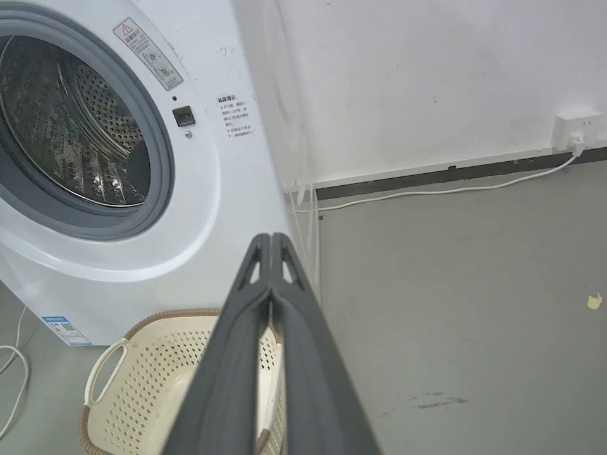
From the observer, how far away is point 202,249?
451mm

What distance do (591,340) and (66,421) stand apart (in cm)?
96.7

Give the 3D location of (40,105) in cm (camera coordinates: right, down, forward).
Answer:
(-48.4, -22.7, 50.1)

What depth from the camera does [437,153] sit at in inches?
35.47

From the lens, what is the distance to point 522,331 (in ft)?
1.913

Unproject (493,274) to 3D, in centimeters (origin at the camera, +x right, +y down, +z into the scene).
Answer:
(38.9, 9.7, 68.7)

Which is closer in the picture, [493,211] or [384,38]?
[384,38]

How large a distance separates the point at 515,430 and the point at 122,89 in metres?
0.693

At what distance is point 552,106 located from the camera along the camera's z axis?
2.717 feet

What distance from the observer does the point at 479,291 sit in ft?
2.169

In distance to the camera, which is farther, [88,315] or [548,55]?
[548,55]

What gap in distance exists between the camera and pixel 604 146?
2.865ft

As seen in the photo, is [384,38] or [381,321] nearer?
[381,321]

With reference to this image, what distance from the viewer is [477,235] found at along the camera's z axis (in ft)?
2.566

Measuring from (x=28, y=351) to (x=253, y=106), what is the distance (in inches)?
34.83

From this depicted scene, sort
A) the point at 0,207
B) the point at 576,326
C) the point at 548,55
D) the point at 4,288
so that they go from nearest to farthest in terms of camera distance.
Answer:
the point at 0,207 < the point at 576,326 < the point at 548,55 < the point at 4,288

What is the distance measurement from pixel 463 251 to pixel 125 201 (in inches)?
29.62

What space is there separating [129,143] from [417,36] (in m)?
0.696

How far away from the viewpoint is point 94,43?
305mm

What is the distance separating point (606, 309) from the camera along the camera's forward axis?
23.16 inches

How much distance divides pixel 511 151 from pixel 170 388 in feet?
3.339

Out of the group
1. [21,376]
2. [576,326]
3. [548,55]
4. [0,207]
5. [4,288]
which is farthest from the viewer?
[4,288]

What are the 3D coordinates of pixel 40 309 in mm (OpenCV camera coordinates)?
(-551, 175, 579)
